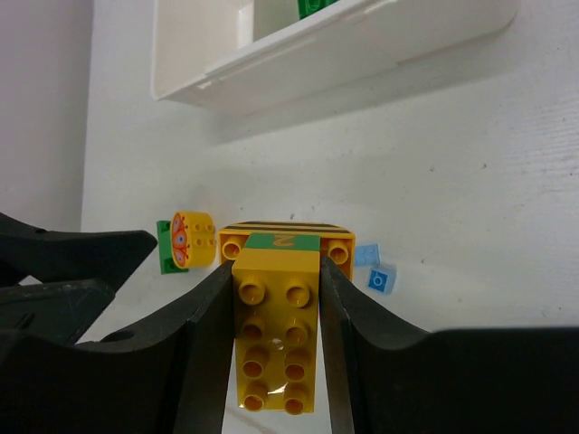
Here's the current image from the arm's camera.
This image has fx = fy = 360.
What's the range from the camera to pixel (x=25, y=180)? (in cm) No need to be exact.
Approx. 67 centimetres.
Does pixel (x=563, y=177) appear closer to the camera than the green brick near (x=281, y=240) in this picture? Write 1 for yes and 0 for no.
0
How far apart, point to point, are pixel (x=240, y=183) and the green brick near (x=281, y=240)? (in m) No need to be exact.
Approx. 0.23 metres.
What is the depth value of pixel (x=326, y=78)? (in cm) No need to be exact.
Approx. 28 centimetres.
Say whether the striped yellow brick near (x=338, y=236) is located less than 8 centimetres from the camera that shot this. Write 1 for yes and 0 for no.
0
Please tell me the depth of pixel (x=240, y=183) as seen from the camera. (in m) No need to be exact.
Approx. 0.37 metres.
